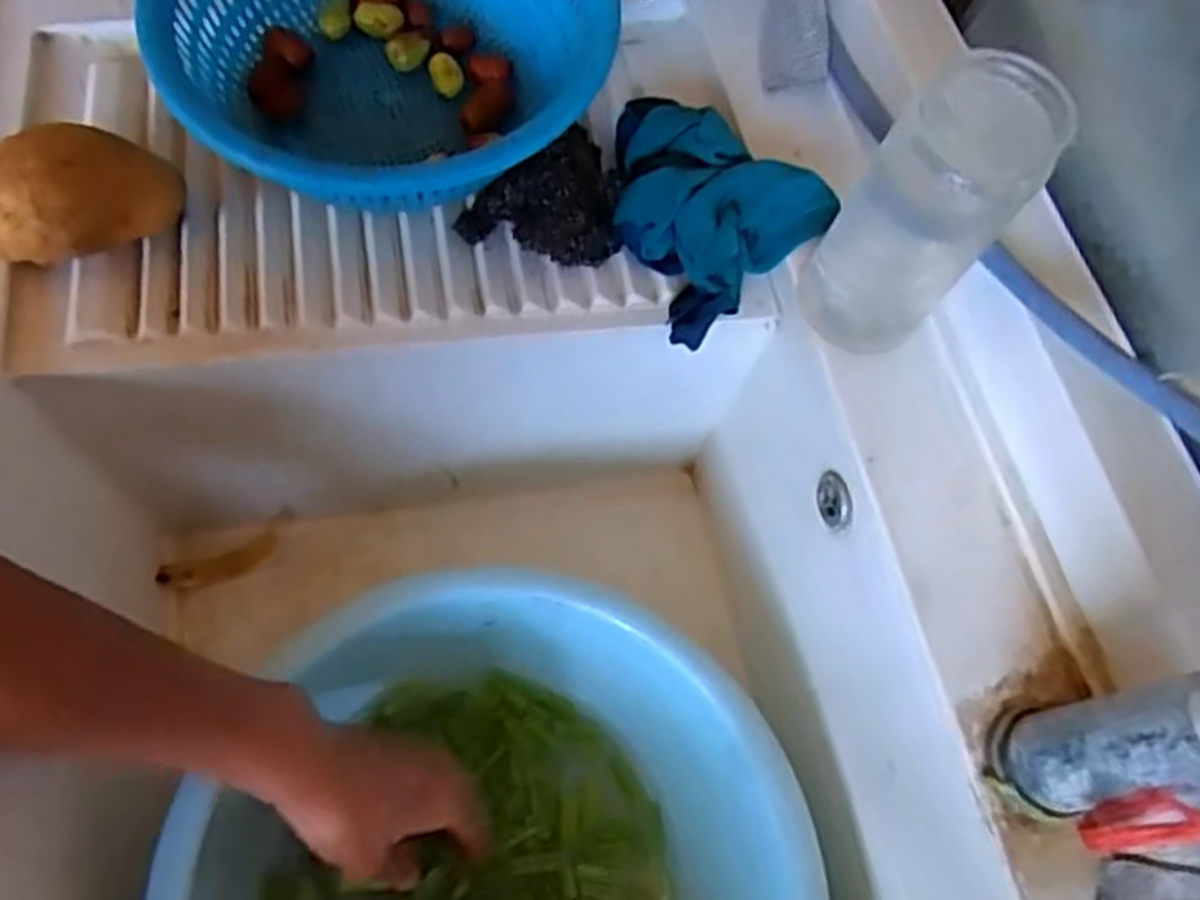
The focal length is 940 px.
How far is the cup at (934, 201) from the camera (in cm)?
47.0
